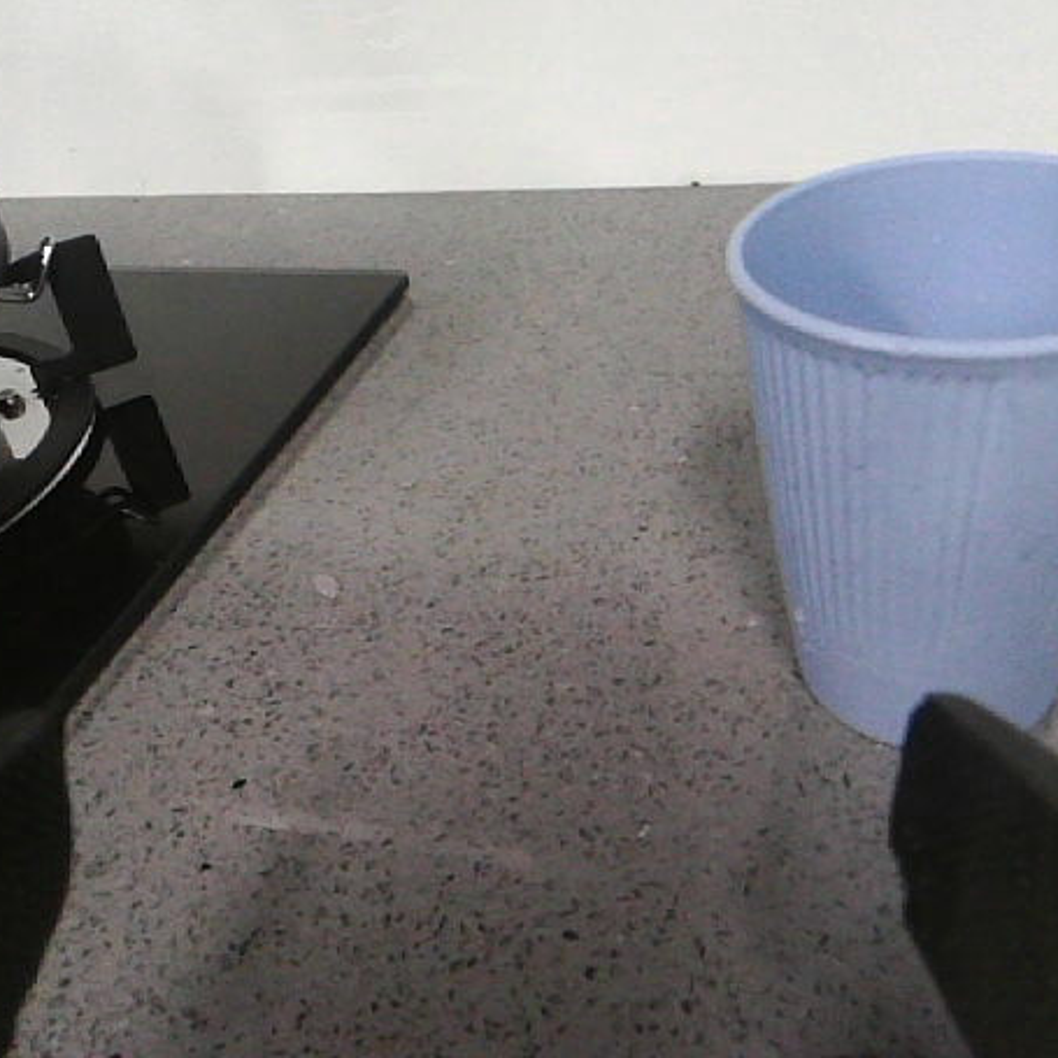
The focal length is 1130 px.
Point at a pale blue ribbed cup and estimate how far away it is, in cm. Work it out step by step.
Location: (968, 319)
Edges: (963, 154), (1039, 716)
Span in the image = sqrt((1039 - 963)^2 + (716 - 154)^2) = 567 px
True span: about 11.6 cm
Distance from the camera = focal length * true span / span in the image = 1130 * 11.6 / 567 = 23.1 cm
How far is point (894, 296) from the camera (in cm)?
23.7
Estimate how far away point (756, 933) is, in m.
0.216
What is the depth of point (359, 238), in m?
0.526
